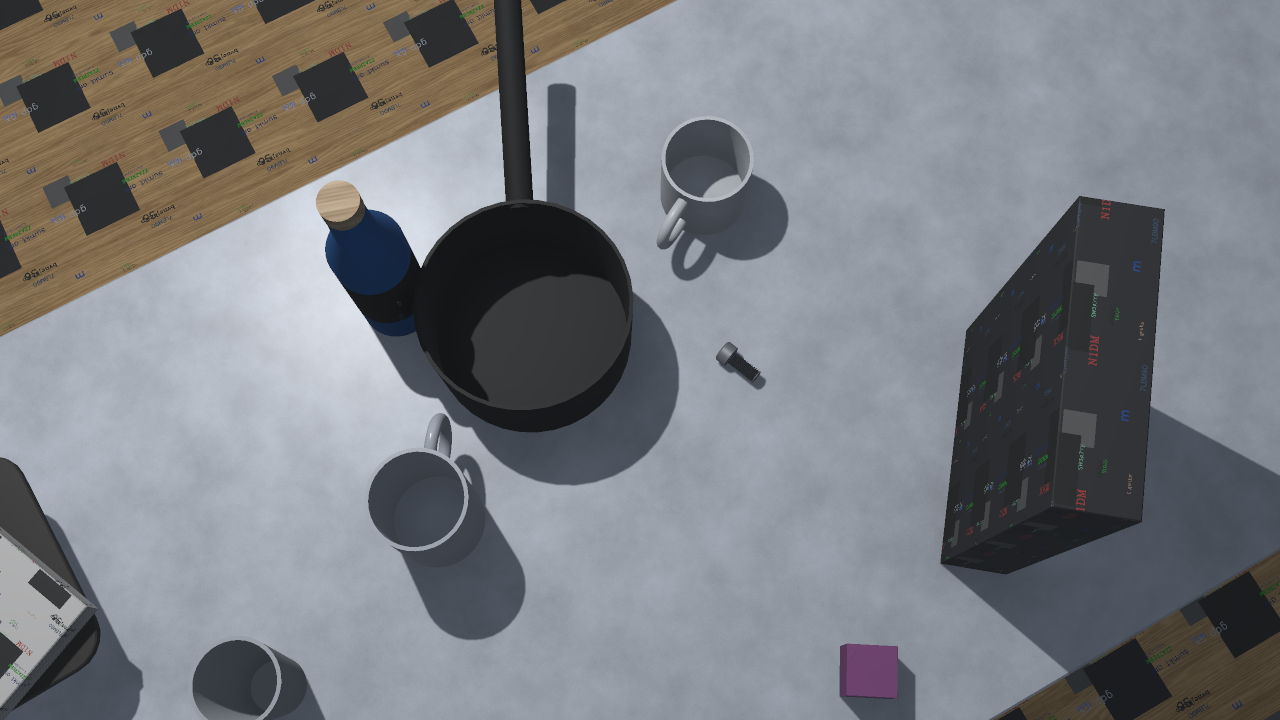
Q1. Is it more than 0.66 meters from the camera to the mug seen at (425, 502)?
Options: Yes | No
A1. Yes

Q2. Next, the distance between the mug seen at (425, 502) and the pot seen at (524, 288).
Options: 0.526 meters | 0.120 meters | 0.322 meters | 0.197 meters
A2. 0.197 meters

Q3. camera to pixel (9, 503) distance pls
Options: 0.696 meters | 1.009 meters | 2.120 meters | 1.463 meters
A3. 1.009 meters

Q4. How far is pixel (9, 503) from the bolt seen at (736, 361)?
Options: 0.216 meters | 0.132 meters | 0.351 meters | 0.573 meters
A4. 0.573 meters

